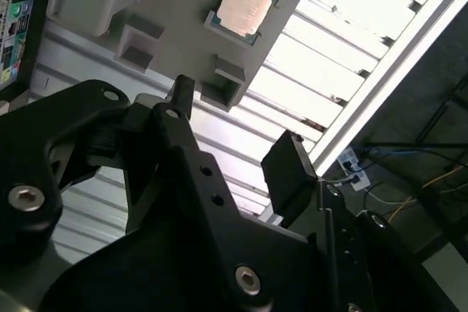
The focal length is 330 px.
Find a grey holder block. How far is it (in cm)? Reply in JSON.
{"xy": [221, 98], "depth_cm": 35.0}
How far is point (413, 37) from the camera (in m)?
0.338
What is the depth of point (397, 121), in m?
1.263
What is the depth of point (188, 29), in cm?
33.6
